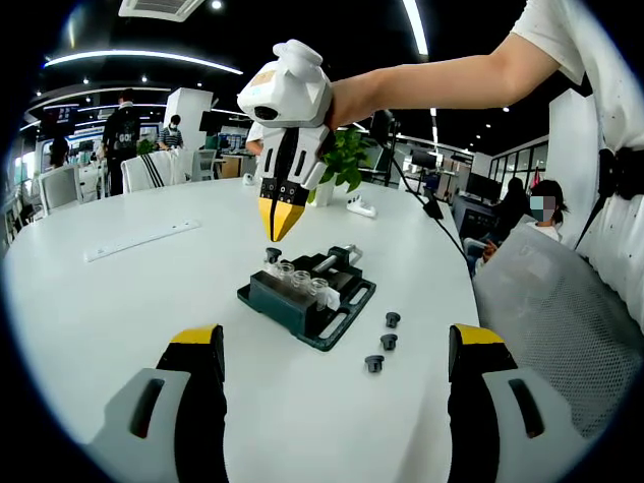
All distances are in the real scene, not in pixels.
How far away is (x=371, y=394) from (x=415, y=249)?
403 millimetres

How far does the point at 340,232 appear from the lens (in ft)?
1.725

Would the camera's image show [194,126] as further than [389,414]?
Yes

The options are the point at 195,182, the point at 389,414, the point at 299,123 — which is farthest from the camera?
the point at 195,182

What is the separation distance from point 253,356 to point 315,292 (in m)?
0.090

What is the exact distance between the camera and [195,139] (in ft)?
13.759

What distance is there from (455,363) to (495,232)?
2.306 meters

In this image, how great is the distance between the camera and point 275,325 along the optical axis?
21.8cm

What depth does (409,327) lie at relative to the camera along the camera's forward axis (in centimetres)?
23.5

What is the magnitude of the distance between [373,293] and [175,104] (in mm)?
5985

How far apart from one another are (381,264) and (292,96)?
0.327 metres

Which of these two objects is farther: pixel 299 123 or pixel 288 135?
pixel 288 135

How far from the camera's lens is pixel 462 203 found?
89.47 inches

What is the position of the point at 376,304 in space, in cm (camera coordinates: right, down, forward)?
(7.5, 8.7, 27.7)

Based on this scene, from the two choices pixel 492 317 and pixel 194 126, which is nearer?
pixel 492 317

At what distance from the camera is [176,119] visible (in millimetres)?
2835

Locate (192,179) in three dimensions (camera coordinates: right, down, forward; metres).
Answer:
(-0.694, -0.324, 0.954)

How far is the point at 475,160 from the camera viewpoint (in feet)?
14.448

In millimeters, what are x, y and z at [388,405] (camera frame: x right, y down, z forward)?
(55, 143, 138)

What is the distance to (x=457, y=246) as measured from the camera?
53.6 cm

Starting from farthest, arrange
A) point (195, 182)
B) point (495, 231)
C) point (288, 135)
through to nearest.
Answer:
point (495, 231)
point (195, 182)
point (288, 135)

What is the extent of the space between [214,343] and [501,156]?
6.079 meters

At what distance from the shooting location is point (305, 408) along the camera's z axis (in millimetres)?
132
